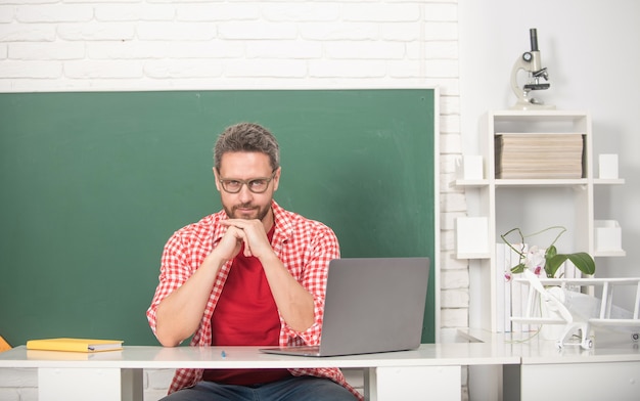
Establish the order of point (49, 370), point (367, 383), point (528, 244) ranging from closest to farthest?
1. point (49, 370)
2. point (367, 383)
3. point (528, 244)

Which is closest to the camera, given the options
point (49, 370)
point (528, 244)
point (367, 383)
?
point (49, 370)

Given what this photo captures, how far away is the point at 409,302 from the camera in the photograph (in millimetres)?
2088

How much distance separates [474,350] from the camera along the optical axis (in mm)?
2188

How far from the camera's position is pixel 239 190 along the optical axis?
240cm

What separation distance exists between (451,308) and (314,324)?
3.22ft

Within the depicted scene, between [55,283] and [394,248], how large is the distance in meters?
1.34

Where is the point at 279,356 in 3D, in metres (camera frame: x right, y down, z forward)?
(-0.11, 0.41, 2.02)

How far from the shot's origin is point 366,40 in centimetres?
316

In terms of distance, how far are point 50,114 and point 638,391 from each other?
7.68 ft

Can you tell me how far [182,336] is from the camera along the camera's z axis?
2268mm

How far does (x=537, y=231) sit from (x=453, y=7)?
98 cm

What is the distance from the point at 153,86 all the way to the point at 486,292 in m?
1.55

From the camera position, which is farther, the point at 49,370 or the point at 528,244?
the point at 528,244

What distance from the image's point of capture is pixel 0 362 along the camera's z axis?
6.40 ft

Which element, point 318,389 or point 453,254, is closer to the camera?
point 318,389

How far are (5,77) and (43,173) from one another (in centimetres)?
43

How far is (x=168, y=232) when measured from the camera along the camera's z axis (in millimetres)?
3039

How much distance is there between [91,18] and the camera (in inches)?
124

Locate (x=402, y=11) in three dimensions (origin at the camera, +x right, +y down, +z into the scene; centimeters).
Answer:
(34, -78, 317)

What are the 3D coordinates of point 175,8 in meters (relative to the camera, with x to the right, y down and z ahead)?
(-0.59, -0.78, 3.15)

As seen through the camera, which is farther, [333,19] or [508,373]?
[333,19]

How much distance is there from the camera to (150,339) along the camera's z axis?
302cm
